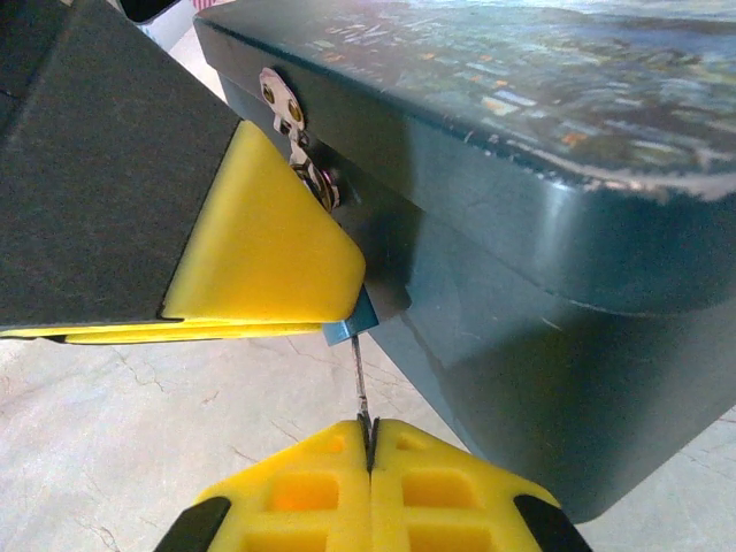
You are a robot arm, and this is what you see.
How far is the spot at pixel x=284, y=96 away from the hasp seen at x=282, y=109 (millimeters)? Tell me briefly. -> About 5 millimeters, straight-line.
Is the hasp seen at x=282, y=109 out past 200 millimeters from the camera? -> no
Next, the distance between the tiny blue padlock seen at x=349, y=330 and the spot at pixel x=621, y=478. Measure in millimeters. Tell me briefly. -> Around 69 millimeters.
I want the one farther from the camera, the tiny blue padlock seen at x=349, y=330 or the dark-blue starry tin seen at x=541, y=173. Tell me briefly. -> The tiny blue padlock is more distant.
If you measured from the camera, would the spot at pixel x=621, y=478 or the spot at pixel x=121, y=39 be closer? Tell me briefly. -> Pretty sure it's the spot at pixel x=121, y=39.
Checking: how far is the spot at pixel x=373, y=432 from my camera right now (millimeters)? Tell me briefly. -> The depth is 84 millimeters.
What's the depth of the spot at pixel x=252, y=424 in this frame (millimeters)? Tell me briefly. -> Approximately 198 millimeters.
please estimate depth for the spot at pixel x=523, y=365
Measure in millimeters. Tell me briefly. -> Close to 81 millimeters.
